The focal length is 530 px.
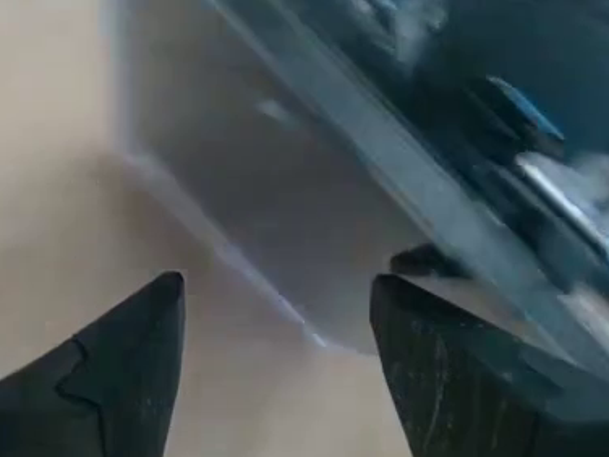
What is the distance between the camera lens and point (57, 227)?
0.549 feet

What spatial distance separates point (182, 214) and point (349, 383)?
0.102 meters

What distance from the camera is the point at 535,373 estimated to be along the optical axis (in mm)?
71

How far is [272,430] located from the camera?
7.37 inches

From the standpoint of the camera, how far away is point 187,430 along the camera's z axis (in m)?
0.162

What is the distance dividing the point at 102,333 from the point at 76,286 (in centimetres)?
9.8

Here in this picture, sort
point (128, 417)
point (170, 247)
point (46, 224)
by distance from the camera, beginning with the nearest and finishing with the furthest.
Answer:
point (128, 417), point (46, 224), point (170, 247)

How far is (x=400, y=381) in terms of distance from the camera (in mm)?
96

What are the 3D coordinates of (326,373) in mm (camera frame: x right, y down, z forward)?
(8, 61, 225)

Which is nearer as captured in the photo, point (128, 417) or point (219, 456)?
point (128, 417)

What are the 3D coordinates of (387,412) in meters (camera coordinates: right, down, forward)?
(0.036, 0.081, 0.240)

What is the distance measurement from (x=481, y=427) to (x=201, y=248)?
0.507 ft

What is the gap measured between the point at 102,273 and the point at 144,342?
0.103 metres

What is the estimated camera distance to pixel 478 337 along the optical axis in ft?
0.269

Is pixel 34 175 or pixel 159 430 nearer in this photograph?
pixel 159 430

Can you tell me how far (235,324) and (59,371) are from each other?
5.59 inches

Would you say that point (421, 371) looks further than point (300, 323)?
No

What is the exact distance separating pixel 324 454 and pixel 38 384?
0.160m

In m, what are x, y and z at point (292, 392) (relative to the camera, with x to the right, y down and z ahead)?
(-0.005, 0.063, 0.204)

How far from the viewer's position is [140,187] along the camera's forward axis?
206mm

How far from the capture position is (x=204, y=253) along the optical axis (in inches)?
8.34

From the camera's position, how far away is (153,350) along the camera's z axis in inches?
3.27

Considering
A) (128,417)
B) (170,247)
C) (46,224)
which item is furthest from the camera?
(170,247)
